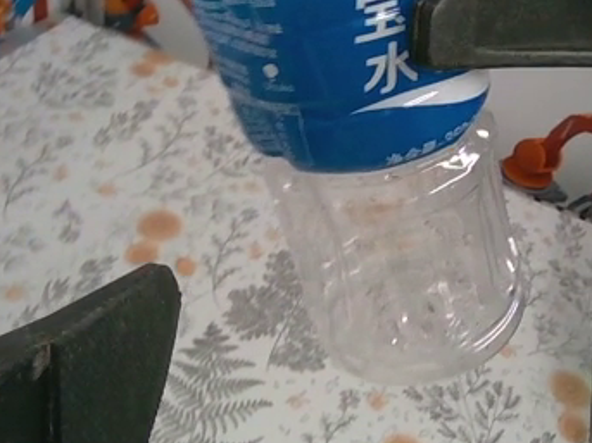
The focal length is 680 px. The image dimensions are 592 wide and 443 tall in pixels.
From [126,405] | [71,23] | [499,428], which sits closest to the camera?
[126,405]

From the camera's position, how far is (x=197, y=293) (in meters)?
0.599

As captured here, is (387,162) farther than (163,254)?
No

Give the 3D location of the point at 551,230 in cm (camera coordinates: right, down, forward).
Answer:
(29.1, 1.0, 74.4)

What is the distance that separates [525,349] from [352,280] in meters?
0.496

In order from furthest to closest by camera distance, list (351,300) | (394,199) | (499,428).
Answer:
(499,428) → (351,300) → (394,199)

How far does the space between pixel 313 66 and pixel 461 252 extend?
6.2cm

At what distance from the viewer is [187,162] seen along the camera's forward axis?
28.24 inches

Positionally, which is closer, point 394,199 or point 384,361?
point 394,199

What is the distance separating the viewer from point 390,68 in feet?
0.442

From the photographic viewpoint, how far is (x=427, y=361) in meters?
0.178

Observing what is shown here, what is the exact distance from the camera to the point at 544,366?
603 mm

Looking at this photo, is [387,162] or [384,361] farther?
[384,361]

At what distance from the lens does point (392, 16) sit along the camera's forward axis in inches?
5.11

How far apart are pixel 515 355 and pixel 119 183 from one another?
1.345 ft

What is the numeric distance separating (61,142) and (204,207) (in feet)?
0.538

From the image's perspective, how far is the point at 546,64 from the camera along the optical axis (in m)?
0.144

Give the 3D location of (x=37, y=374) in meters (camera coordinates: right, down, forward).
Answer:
(-0.035, 0.021, 0.099)

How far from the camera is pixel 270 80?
5.62 inches

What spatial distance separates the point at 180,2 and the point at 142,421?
82.4 cm

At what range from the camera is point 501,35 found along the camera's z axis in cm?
13.8

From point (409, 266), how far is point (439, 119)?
4.1 centimetres

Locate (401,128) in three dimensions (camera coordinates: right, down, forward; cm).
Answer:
(2.2, -2.0, 14.2)
